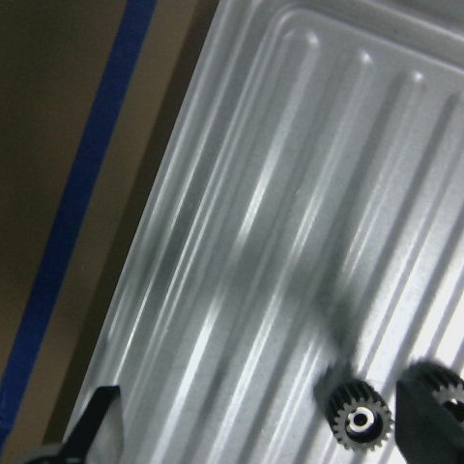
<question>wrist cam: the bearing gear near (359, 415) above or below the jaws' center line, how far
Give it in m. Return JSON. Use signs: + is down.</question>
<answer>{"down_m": 0.007}</answer>
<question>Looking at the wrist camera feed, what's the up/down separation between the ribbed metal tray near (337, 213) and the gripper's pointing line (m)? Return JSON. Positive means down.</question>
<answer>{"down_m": -0.064}</answer>
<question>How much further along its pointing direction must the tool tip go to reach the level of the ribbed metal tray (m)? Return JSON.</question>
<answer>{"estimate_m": 0.007}</answer>
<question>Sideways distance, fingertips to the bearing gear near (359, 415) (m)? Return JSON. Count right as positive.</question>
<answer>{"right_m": 0.037}</answer>
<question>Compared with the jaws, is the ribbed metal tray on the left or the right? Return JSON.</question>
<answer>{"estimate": "right"}</answer>
